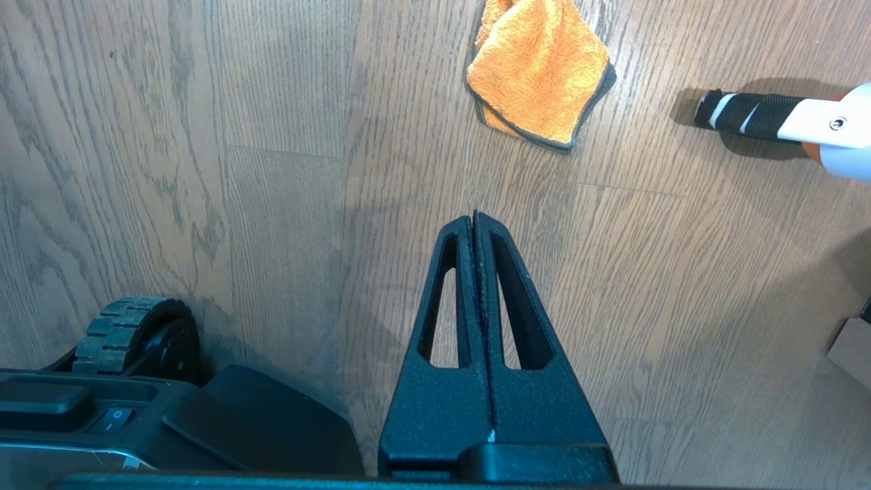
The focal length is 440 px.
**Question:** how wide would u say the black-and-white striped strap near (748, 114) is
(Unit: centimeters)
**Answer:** 3.5

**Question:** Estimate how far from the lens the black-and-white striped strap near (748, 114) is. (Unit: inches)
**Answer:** 14.3

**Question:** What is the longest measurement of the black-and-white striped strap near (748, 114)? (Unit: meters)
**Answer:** 0.075

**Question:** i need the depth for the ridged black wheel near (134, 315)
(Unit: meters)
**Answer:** 0.446

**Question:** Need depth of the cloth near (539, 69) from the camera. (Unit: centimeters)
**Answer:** 39.1

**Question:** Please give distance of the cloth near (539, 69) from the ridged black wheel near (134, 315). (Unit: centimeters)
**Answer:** 46.4

